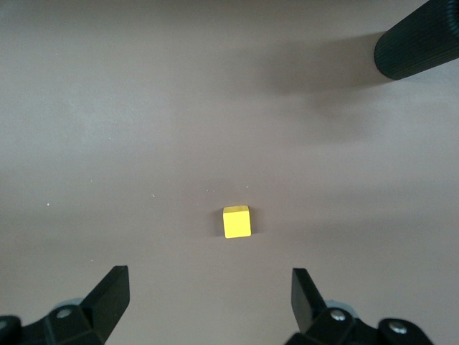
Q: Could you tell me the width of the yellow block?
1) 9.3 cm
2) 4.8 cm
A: 2
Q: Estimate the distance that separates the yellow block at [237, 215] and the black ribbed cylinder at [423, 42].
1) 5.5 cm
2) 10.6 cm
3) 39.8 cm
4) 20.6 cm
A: 3
